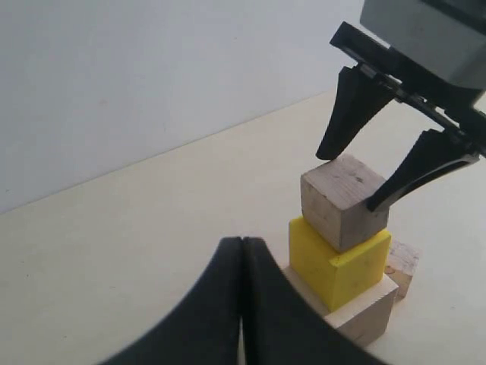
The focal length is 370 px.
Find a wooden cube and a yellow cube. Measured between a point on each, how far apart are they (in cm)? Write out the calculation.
Wooden cube: at (336, 189), depth ≈ 28.6 cm
Yellow cube: at (338, 277), depth ≈ 30.0 cm
Difference across the image ≈ 7.1 cm
Depth difference = 30.0 − 28.6 = 1.4 cm
Total distance = √(difference across the image² + depth difference²) = √(7.1² + 1.4²) = 7.2 cm
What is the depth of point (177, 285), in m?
0.459
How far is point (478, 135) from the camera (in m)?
0.218
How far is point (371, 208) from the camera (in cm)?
27.4
